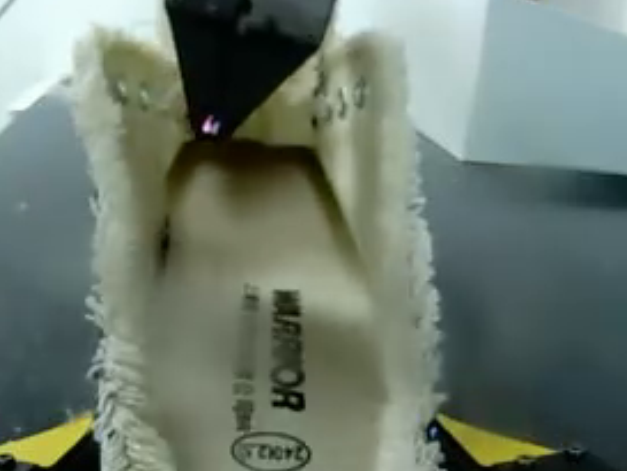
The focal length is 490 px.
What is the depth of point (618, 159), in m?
0.39
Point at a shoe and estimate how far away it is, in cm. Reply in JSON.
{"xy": [265, 297], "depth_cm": 14.8}
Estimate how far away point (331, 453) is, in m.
0.10
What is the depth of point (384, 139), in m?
0.12
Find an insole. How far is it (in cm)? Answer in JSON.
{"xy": [265, 389], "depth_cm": 11.9}
